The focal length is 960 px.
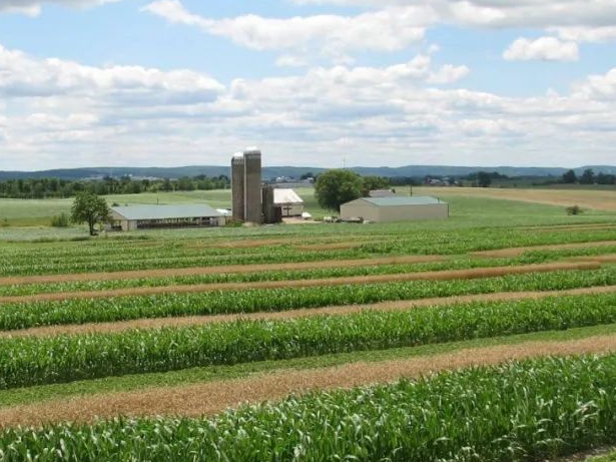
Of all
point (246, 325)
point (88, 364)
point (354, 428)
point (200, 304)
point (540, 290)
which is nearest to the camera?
point (354, 428)

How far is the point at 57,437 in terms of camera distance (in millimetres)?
13871

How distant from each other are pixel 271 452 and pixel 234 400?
21.2ft

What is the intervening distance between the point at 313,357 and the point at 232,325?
300 centimetres

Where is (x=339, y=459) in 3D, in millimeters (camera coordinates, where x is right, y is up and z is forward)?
(424, -3110, 12950)

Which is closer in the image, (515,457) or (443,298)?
(515,457)

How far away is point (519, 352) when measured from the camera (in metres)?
25.9

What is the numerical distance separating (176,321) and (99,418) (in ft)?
49.5

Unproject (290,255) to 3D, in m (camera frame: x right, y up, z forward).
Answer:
(-1.17, -1.65, 65.07)

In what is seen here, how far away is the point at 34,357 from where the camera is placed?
23433mm

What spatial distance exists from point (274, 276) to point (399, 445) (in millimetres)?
37058

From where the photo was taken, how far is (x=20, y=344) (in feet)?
81.0

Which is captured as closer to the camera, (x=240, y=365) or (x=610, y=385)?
(x=610, y=385)

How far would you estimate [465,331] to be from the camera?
1190 inches

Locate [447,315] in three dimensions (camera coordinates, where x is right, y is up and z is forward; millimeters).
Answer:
(4500, -2740, 31298)

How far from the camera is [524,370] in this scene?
19.8 metres

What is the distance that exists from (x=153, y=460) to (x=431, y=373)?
952 centimetres

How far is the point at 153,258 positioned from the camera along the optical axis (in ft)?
215

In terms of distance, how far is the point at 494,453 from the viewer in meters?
14.8

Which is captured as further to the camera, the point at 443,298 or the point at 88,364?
the point at 443,298

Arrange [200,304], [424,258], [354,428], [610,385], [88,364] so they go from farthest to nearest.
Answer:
[424,258]
[200,304]
[88,364]
[610,385]
[354,428]

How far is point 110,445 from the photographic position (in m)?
13.5

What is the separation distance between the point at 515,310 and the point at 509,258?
2720 cm
